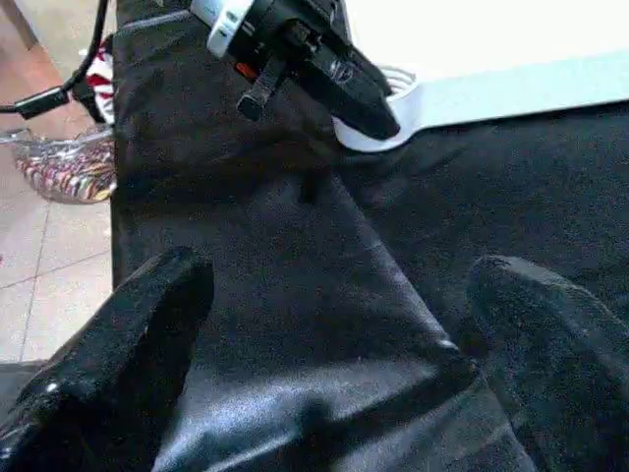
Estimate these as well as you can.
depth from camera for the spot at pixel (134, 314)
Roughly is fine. 7cm
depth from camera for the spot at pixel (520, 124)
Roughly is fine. 28cm
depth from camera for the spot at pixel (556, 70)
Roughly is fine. 24cm
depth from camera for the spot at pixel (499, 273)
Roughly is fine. 9cm
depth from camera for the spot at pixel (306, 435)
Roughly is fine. 15cm
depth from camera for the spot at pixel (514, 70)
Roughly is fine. 24cm
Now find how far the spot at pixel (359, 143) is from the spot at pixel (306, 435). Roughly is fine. 19cm
